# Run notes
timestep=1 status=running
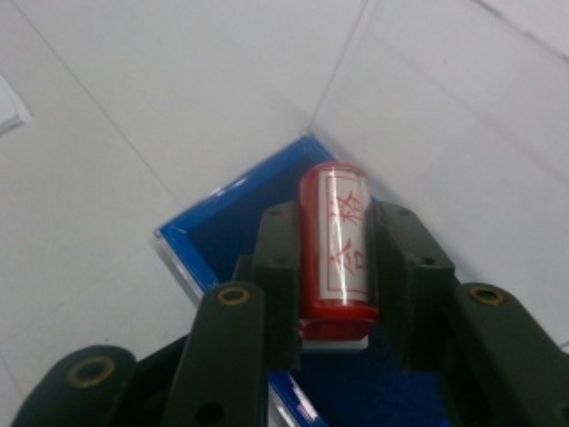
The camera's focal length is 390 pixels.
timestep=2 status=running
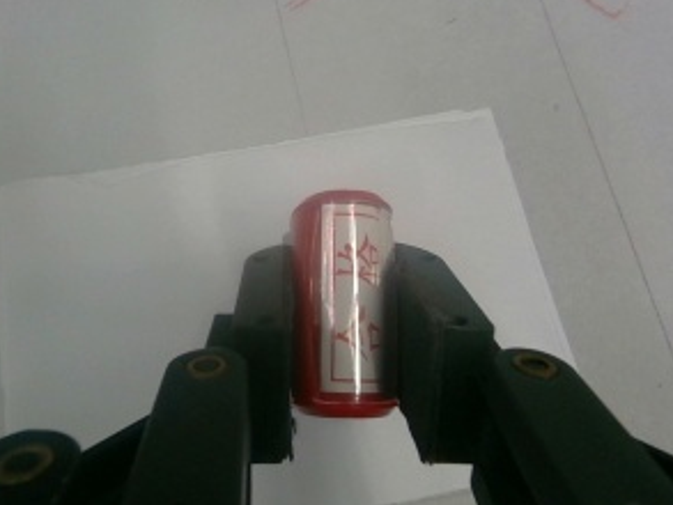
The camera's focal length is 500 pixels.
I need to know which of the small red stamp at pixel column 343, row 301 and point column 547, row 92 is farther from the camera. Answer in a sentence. Point column 547, row 92 is more distant.
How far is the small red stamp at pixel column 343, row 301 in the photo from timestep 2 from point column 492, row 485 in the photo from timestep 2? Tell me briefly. Roughly 3.9 centimetres in a straight line.
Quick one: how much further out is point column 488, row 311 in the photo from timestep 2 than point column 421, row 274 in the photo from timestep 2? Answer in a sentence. It's 5.3 centimetres deeper.
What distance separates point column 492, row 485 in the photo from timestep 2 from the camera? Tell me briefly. About 7.2 centimetres from the camera.
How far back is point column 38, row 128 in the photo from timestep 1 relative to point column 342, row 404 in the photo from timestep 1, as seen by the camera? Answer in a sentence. It's 7.4 centimetres farther away.
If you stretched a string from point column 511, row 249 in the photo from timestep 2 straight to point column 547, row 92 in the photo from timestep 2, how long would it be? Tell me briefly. Somewhere around 5.8 centimetres.
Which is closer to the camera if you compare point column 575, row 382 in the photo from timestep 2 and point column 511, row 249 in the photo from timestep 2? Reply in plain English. Point column 575, row 382 in the photo from timestep 2, by the look of it.
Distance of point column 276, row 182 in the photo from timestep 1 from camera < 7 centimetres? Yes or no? No
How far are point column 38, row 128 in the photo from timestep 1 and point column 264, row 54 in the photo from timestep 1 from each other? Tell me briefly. 13.2 centimetres or so.
